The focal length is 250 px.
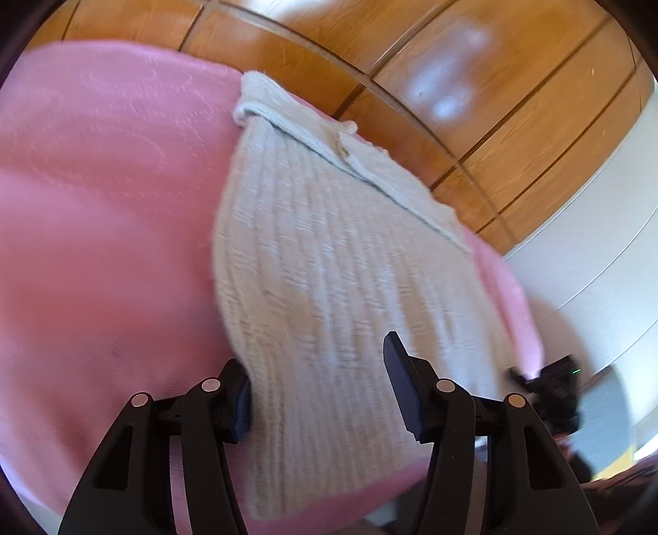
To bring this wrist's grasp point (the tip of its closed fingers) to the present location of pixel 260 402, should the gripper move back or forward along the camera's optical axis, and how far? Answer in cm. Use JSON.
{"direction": "back", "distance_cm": 3.8}

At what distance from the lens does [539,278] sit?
0.98 m

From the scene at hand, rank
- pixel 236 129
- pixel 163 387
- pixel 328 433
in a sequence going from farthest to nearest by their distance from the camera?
pixel 236 129, pixel 328 433, pixel 163 387

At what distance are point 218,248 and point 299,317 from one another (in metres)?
0.06

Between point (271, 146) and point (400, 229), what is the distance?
178mm

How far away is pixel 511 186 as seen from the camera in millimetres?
756

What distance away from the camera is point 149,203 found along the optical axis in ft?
0.38

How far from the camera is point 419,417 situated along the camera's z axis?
6.8 centimetres

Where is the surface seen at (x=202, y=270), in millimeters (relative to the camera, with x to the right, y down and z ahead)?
(-66, -3, 119)

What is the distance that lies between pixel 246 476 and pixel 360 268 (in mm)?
158

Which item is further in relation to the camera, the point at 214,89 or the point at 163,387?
the point at 214,89

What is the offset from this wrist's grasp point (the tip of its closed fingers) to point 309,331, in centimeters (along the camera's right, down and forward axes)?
(-1.1, -0.5, 0.2)

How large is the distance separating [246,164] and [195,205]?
2.61 inches

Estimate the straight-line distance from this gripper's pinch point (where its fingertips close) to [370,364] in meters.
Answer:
0.03

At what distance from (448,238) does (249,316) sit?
40.0 cm

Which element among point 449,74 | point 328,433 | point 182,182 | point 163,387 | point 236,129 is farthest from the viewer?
point 449,74

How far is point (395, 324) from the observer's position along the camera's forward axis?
182mm

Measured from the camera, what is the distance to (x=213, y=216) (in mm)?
143

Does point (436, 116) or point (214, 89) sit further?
point (436, 116)

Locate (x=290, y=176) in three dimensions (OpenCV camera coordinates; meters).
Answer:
(-0.036, -0.089, 0.213)

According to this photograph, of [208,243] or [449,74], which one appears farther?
[449,74]

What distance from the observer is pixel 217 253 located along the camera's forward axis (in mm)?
123

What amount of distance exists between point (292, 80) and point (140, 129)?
428mm

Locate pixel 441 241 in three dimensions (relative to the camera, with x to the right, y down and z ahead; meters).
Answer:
(0.182, -0.056, 0.381)

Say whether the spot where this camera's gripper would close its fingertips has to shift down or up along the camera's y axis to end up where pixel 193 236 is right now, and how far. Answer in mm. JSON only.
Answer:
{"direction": "up", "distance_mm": 57}

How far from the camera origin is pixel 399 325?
0.18m

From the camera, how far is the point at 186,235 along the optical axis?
0.402ft
